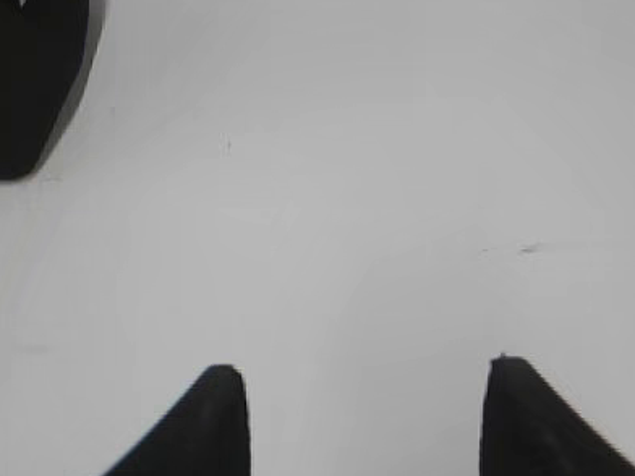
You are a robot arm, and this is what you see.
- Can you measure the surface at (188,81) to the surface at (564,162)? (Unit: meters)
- 0.210m
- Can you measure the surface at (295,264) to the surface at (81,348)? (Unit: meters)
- 0.103m
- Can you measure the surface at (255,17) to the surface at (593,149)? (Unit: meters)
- 0.211m
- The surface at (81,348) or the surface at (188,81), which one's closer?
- the surface at (81,348)
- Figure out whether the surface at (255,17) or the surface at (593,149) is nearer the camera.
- the surface at (593,149)
